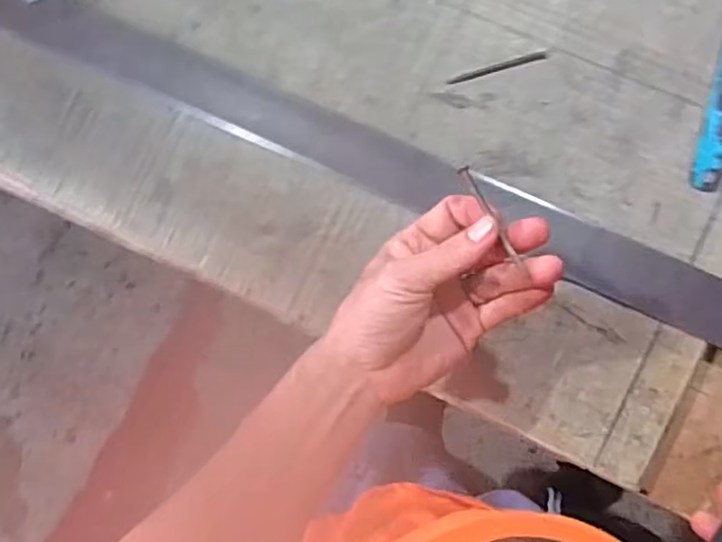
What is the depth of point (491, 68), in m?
0.524
